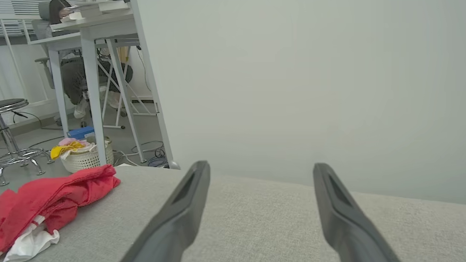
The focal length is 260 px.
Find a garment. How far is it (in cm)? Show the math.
Position in the image: (5, 230)
Opposite edges: (24, 184), (41, 250)
Apparent span = sqrt((41 - 24)**2 + (250 - 184)**2) = 68 px
Real span ~ 9.6 cm
Depth = focal length * real span / apparent span = 260 * 9.6 / 68 = 36.7 cm
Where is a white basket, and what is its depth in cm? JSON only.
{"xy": [78, 161], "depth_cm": 145.4}
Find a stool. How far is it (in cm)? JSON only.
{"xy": [19, 155], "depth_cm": 166.2}
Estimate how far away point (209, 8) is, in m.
0.66
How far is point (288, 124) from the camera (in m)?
0.69
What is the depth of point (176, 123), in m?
0.86
